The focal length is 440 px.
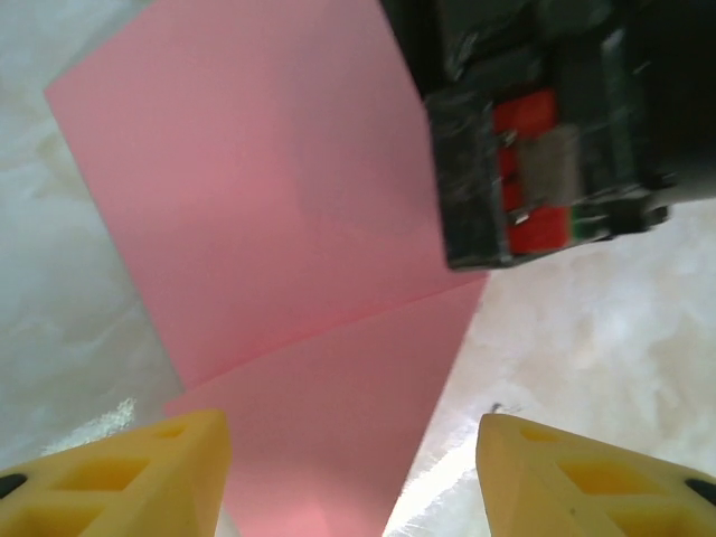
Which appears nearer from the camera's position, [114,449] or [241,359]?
[114,449]

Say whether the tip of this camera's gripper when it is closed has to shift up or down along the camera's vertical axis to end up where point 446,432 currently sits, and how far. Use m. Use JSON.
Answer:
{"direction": "down", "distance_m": 0.021}

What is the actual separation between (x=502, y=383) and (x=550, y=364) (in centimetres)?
2.2

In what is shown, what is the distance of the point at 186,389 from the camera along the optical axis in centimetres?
13.0

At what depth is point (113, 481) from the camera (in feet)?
0.24

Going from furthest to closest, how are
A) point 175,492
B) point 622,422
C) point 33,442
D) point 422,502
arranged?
point 622,422, point 422,502, point 33,442, point 175,492

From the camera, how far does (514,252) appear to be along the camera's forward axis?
0.185ft

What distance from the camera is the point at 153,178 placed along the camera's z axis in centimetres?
12.7

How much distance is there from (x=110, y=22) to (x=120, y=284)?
81mm

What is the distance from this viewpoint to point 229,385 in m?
0.12

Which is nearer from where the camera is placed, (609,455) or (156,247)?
(609,455)

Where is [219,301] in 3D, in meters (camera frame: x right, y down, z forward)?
(-0.037, 0.008, 0.125)

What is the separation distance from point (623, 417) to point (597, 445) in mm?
120

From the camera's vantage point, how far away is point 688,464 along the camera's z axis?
17.8 cm

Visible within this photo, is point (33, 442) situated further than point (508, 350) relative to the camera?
No

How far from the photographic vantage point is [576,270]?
0.566 ft

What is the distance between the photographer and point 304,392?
0.11 m

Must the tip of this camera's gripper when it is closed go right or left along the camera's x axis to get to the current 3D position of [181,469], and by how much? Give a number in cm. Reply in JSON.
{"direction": "left", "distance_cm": 2.7}

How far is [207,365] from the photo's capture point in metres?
0.13

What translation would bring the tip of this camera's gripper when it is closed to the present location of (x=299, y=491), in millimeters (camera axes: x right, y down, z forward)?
(-15, 25, 24)

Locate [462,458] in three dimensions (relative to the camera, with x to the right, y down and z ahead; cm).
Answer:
(3.9, 6.4, 15.2)

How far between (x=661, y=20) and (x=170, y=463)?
0.287 feet

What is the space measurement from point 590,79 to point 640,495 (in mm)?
56

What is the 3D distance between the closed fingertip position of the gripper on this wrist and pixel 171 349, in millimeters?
66

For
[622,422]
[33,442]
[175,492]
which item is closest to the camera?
[175,492]

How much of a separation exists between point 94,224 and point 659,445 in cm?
22.1

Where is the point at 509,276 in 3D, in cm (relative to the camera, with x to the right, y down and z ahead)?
(5.9, 0.2, 16.4)
